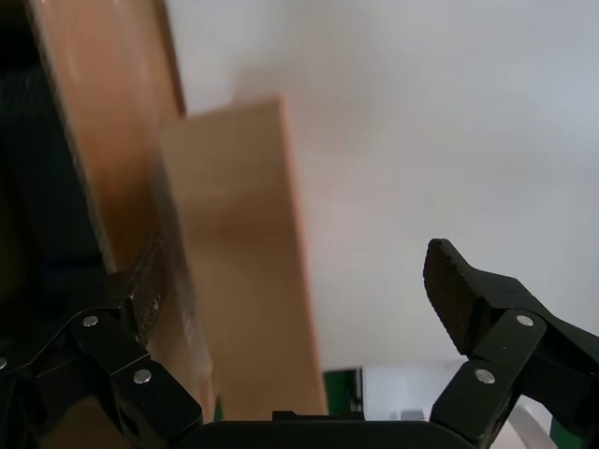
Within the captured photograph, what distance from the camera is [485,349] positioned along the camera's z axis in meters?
0.10

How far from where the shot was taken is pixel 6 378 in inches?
3.25

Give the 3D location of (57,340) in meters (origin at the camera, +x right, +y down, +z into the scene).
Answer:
(-0.062, 0.030, 0.099)

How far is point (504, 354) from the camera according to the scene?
0.09m

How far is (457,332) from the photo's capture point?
133 millimetres

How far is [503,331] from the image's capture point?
4.04 inches

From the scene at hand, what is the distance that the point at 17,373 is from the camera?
0.278 feet

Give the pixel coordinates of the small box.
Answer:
(240, 242)

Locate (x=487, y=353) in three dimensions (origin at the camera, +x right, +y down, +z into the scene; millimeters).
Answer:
(42, 29, 94)

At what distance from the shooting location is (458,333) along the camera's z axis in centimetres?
13.3

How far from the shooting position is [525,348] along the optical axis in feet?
0.32
